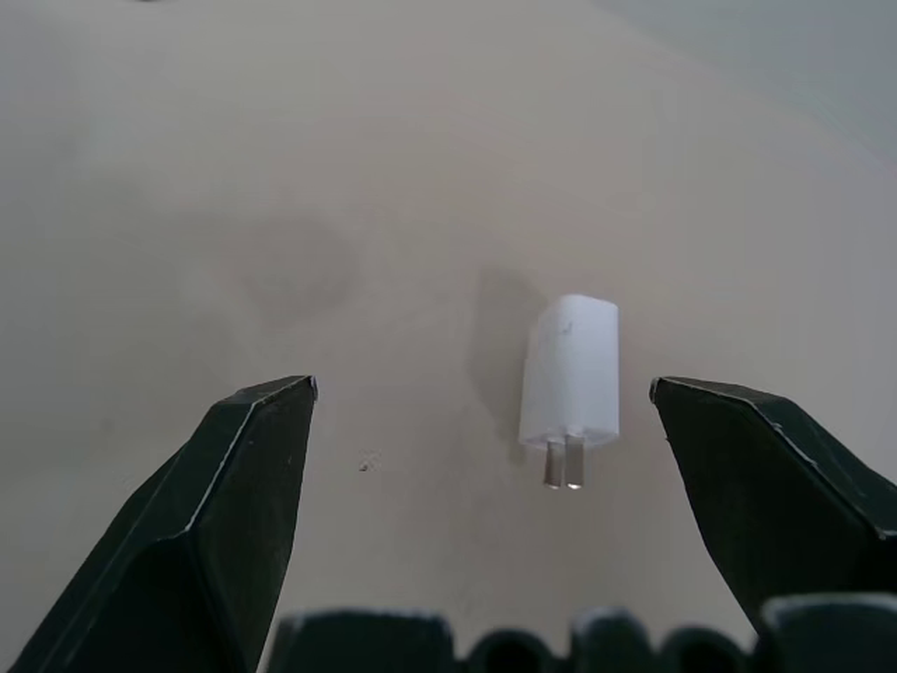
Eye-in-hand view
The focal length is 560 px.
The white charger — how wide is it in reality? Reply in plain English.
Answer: Width-wise, the white charger comes in at 31 mm.
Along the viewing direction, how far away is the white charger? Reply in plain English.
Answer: Along the camera's viewing axis, the white charger is 174 mm out.
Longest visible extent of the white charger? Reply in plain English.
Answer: The estimated length of the white charger is 61 mm.
